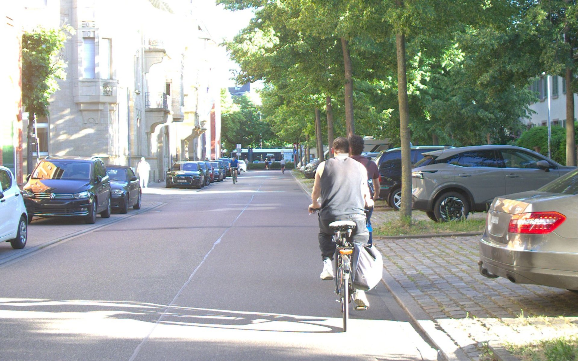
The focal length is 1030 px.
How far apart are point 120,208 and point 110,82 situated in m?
22.6

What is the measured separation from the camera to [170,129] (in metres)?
70.4

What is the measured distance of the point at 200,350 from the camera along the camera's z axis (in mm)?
8179

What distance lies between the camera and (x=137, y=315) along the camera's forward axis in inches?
399

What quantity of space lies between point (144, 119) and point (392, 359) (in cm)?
5006

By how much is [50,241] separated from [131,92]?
35.7m

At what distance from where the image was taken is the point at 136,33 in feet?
184

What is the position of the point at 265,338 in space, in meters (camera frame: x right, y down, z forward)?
(-0.18, 1.35, 8.65)

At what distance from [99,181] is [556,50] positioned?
41.2 ft

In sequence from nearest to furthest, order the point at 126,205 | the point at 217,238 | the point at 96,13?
the point at 217,238, the point at 126,205, the point at 96,13

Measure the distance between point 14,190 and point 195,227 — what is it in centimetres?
560

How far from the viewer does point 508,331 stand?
878 cm

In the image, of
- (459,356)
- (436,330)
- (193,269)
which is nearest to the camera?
(459,356)

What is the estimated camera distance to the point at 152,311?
33.9ft

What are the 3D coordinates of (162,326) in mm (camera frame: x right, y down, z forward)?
(-1143, 1357, 9429)

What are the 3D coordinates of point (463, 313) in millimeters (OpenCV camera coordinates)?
(1666, 1280, 9759)

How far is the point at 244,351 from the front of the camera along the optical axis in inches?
320

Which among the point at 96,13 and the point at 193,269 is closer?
the point at 193,269

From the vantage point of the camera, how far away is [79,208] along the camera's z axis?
80.7ft

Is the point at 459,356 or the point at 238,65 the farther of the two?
the point at 238,65

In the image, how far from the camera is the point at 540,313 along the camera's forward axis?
9557mm

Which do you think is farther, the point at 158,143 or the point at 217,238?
the point at 158,143

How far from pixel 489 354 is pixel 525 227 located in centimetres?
182
